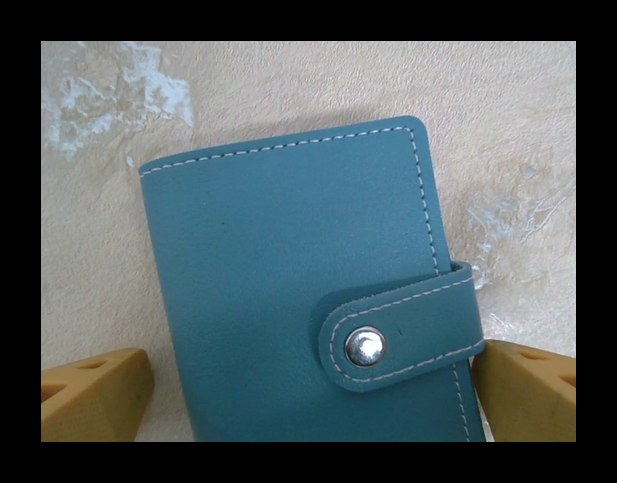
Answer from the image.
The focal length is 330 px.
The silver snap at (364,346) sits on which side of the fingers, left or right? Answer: right
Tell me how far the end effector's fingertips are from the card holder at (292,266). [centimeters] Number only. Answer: 3
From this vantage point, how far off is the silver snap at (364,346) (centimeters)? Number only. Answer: 7
